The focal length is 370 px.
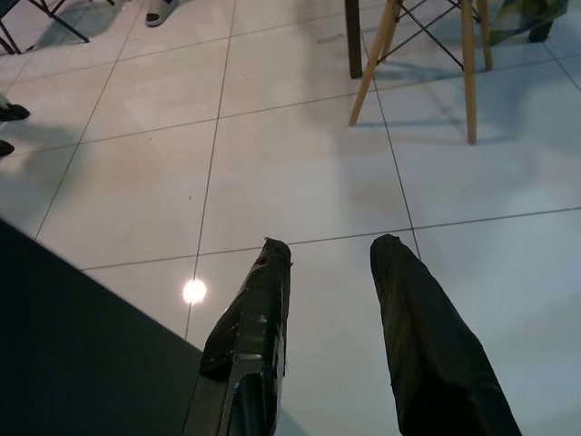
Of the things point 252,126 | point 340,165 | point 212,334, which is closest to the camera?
point 212,334

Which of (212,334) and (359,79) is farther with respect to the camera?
(359,79)

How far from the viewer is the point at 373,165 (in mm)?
958

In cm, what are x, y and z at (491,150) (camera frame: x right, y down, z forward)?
(49.2, -17.0, 92.6)

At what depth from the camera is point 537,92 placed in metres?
1.00

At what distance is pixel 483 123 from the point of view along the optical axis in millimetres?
975

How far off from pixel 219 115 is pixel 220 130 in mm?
66

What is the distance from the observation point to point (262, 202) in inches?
37.48

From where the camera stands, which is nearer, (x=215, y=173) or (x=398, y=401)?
(x=398, y=401)

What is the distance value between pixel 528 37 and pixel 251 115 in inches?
34.53

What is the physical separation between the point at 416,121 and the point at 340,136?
0.687ft

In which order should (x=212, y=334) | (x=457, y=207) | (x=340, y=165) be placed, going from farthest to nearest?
(x=340, y=165)
(x=457, y=207)
(x=212, y=334)

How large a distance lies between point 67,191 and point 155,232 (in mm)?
352

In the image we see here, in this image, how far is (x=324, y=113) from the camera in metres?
1.09

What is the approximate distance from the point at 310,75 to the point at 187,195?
0.56 m

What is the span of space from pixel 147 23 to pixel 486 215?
150.3 centimetres

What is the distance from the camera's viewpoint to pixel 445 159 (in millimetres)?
933

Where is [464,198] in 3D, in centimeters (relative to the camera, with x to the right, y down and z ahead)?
(39.8, -4.6, 86.9)

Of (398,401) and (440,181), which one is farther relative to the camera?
(440,181)

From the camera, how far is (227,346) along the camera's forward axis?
0.213 feet

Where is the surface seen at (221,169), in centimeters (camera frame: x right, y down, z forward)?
(-20.2, -13.6, 103.6)

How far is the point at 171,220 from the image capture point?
0.97m

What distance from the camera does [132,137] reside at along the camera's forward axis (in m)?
1.17
